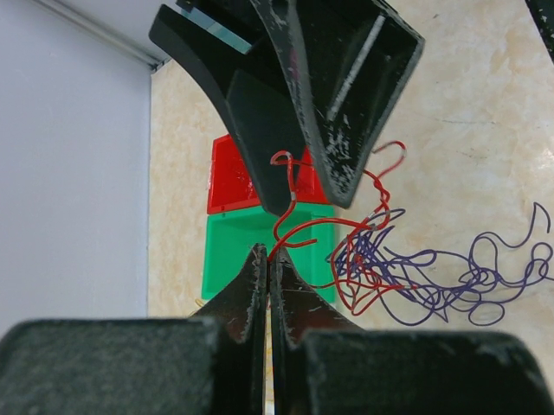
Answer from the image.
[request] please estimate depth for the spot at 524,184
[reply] 376 mm
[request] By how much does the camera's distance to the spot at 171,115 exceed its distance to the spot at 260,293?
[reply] 720 mm
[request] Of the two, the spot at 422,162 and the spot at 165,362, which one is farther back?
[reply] the spot at 422,162
